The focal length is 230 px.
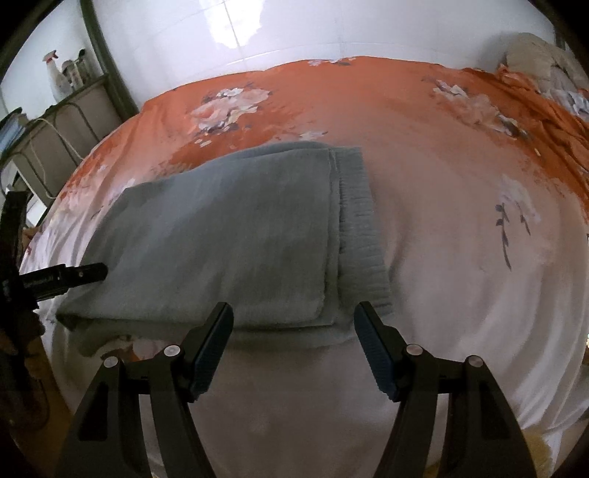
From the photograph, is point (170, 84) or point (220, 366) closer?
point (220, 366)

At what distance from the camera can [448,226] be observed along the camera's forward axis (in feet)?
0.47

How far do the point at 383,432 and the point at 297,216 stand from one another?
15.3cm

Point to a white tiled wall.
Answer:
(294, 33)

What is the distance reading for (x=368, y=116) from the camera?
0.27m

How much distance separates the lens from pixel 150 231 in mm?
185

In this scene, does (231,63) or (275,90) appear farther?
(231,63)

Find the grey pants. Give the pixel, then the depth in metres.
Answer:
[220, 235], 0.166 metres

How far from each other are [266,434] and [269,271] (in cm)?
10.8

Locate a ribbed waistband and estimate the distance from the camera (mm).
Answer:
(363, 235), 143 mm

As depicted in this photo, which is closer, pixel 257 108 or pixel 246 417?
pixel 246 417

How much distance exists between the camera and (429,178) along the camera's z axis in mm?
172

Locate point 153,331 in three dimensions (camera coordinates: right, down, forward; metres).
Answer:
(-0.111, 0.066, 0.143)

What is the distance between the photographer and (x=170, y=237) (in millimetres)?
174

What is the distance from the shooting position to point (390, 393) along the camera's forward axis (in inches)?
2.54

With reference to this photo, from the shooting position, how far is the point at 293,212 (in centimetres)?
15.8

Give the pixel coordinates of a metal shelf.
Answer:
[81, 99]

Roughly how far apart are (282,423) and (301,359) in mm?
44

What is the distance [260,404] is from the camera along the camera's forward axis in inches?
4.55

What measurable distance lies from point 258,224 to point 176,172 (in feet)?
0.71

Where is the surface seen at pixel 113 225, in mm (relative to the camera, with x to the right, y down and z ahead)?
(-218, -26, 206)

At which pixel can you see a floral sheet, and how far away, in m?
(459, 257), 0.132 m
